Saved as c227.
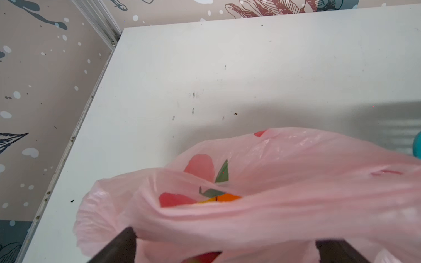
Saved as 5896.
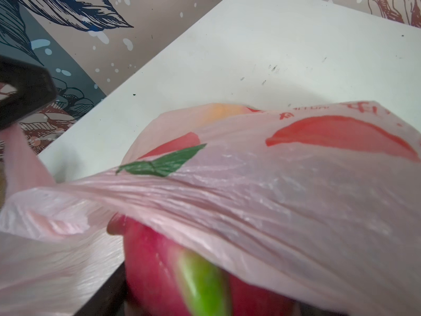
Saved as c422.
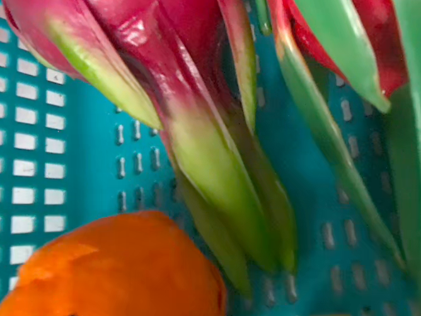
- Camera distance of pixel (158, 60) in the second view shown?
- ~39.2 cm
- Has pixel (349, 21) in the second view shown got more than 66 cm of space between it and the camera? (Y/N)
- N
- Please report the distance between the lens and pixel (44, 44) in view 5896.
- ~31.5 cm
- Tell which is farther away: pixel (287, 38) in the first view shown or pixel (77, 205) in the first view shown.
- pixel (287, 38) in the first view shown
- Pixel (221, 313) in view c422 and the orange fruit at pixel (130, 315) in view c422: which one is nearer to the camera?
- the orange fruit at pixel (130, 315) in view c422
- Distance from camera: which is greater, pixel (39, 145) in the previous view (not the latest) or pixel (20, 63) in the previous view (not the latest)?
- pixel (39, 145) in the previous view (not the latest)
